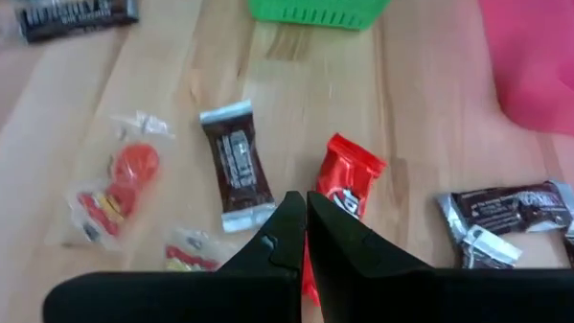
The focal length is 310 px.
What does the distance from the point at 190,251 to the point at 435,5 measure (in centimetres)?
27.3

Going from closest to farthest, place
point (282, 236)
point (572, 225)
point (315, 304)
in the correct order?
point (282, 236), point (315, 304), point (572, 225)

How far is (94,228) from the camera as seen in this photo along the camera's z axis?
0.157 m

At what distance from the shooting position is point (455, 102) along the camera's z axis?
0.734ft

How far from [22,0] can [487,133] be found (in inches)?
13.23

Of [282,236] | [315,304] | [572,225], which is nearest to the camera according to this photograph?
[282,236]

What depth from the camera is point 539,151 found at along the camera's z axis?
8.47 inches

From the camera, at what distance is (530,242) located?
188mm

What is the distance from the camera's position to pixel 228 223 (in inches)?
6.53

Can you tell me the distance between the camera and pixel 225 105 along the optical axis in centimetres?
20.0

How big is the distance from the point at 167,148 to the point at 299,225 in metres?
0.131

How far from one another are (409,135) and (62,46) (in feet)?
0.787

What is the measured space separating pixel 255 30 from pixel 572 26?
7.46 inches

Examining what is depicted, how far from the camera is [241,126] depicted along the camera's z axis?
18.7 cm

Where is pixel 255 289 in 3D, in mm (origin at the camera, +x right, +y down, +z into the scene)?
(-3, 14, 34)

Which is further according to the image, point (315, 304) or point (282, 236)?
point (315, 304)

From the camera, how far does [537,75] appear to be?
0.193 m

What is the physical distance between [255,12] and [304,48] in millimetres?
43

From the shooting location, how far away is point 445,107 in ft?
0.724

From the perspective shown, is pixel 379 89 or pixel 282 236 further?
pixel 379 89

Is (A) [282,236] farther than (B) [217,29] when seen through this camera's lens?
No

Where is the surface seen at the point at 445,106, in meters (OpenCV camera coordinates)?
(0.112, -0.039, 0.221)

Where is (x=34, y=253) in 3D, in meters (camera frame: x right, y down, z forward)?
(-0.126, 0.046, 0.153)
